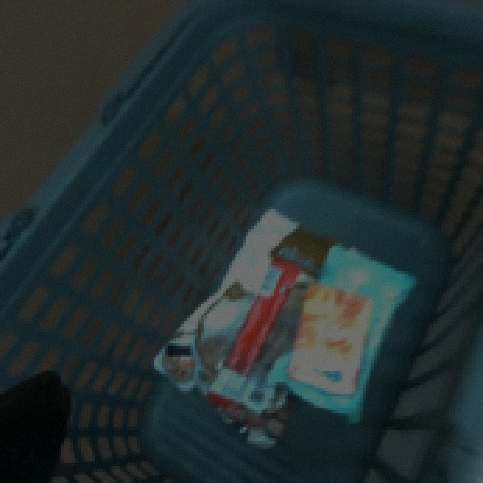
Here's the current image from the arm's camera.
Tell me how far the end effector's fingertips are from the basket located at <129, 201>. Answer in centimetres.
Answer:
approx. 29 centimeters
